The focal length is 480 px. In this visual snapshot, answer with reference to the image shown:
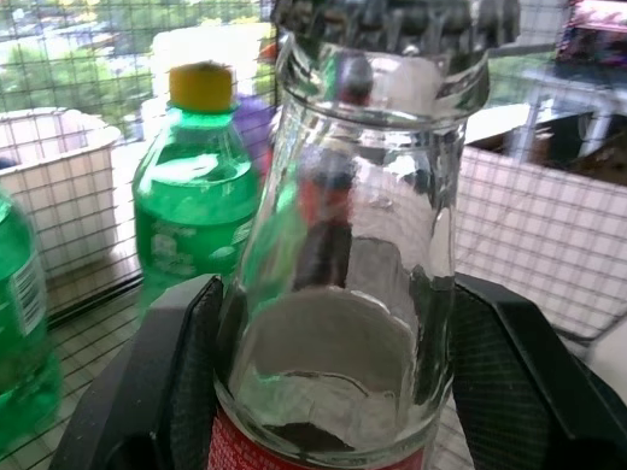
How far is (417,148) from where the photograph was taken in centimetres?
7.5

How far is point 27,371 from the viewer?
202mm

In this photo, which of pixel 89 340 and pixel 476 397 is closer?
pixel 476 397

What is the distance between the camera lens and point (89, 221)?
33.2 cm

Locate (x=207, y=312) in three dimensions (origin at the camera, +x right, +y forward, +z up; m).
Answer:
(-0.019, 0.085, -0.014)

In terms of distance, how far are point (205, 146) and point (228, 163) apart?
13mm

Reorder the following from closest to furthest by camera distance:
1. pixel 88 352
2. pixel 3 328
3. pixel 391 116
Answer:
pixel 391 116
pixel 3 328
pixel 88 352

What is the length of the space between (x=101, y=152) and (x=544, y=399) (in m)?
0.325

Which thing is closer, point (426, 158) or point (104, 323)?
point (426, 158)

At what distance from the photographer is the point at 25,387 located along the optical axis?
0.205 meters

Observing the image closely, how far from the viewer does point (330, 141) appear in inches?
2.99

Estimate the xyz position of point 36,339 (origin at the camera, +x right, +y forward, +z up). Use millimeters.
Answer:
(-122, 201, -46)

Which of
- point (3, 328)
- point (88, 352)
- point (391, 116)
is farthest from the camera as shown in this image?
point (88, 352)

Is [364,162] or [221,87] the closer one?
[364,162]

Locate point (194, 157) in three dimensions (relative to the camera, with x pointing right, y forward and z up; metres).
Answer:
(-0.054, 0.214, 0.035)

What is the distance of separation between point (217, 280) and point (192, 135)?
0.136 metres

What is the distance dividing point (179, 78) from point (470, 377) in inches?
7.09

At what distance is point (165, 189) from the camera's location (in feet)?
0.701

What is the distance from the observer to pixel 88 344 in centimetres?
28.6

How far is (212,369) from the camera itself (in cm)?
8.4

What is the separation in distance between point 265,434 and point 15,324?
0.155 metres

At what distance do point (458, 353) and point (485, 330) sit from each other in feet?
0.035

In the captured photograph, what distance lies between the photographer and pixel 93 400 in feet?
0.204
